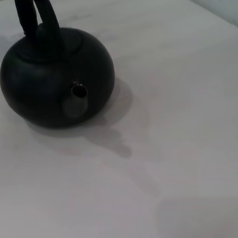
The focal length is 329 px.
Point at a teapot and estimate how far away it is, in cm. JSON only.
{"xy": [57, 76], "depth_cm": 34.2}
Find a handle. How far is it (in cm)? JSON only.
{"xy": [49, 24], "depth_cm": 31.8}
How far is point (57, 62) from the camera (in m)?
0.34
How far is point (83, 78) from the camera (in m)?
0.35
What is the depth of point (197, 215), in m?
0.30
